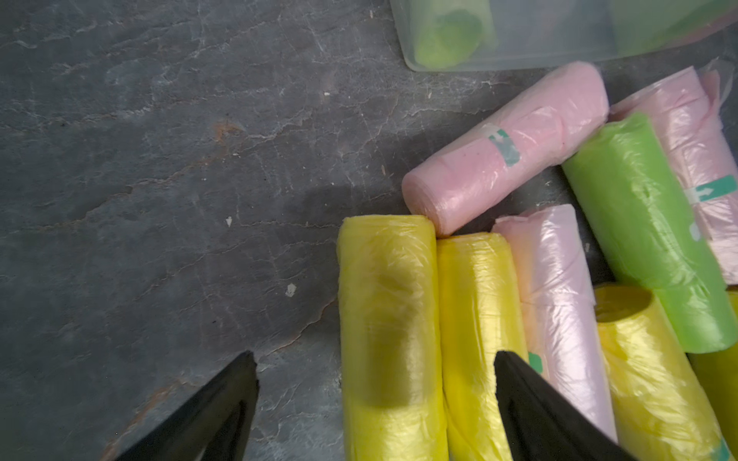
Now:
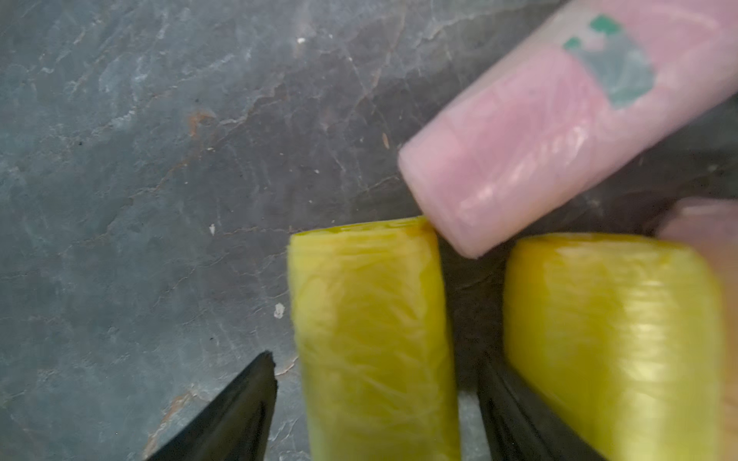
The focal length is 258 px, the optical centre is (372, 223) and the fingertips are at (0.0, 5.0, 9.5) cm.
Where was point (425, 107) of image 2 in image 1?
[409, 153]
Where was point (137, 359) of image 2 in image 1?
[105, 355]
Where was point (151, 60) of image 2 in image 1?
[179, 72]
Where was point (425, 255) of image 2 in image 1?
[432, 232]
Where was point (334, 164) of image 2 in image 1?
[346, 180]
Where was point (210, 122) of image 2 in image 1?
[238, 133]
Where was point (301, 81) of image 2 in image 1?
[324, 120]
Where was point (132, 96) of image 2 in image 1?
[150, 95]
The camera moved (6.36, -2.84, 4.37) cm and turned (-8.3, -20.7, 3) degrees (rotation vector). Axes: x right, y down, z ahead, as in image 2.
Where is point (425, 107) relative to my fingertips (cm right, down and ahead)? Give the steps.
Same point in image 1: (409, 153)
Lens distortion: small
With the camera's turn undone = (409, 153) rotated by (8.3, 20.7, -3) degrees = (514, 93)
Parallax in x = 514 - 425 = 89 px
Pixels from centre = 514 - 372 = 142 px
Depth = (focal length × move right - pixels from centre × move ahead) / parallax = (258 × 6.36 - 142 × 4.37) / 89 = (1640.88 - 620.54) / 89 = 1020.34 / 89 = 11.5 cm
Right of the camera ≈ 2.4 cm
Down from the camera ≈ -4.9 cm
Offset = (right, down, depth) - fingertips = (2.4, -4.9, 11.5) - (0.0, 5.0, 9.5) = (2.4, -9.9, 2.0) cm
Between the fingers? no
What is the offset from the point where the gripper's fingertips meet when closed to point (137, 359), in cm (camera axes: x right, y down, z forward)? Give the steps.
Same point in image 1: (105, 355)
Lens distortion: small
With the camera's turn undone = (105, 355) rotated by (8.3, 20.7, -3) degrees = (262, 295)
Parallax in x = 262 - 137 = 125 px
Pixels from centre = 262 - 372 = -110 px
Depth = (focal length × move right - pixels from centre × move ahead) / parallax = (258 × 6.36 - (-110) × 4.37) / 125 = (1640.88 - (-480.7)) / 125 = 2121.58 / 125 = 17.0 cm
Right of the camera ≈ -15.5 cm
Down from the camera ≈ 8.4 cm
Offset = (right, down, depth) - fingertips = (-15.5, 8.4, 17.0) - (0.0, 5.0, 9.5) = (-15.5, 3.4, 7.5) cm
Between the fingers? no
